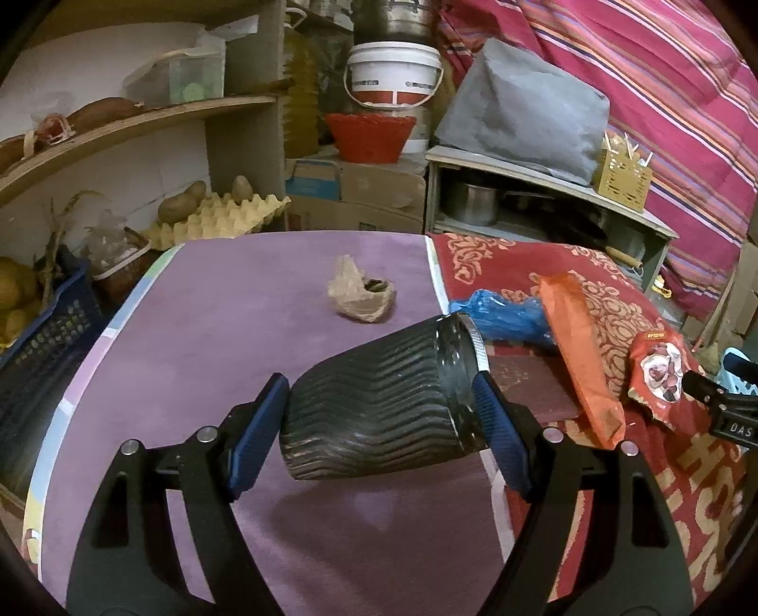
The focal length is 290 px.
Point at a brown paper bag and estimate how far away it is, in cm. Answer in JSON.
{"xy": [361, 298], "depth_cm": 23.2}
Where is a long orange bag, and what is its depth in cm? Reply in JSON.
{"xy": [562, 294], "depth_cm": 18.0}
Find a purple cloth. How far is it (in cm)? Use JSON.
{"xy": [238, 311], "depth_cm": 25.3}
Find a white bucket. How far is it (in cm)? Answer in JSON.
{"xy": [393, 73], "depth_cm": 66.4}
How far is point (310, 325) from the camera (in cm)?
24.4
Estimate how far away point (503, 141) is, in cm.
68.9
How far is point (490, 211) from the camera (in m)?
0.791
